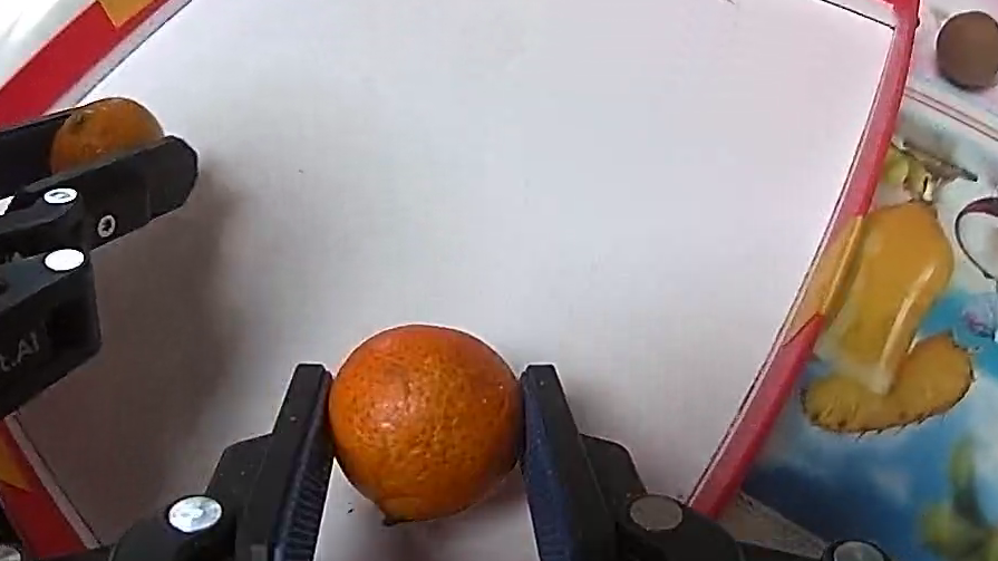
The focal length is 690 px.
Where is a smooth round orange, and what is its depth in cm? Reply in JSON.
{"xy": [423, 405], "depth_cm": 10.2}
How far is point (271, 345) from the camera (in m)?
0.158
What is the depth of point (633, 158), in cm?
16.7
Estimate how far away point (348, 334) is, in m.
0.155
